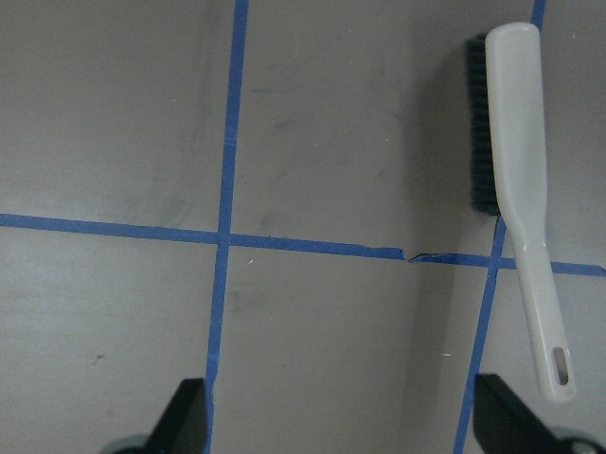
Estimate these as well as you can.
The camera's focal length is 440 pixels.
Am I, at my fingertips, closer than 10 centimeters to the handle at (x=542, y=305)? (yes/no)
No.
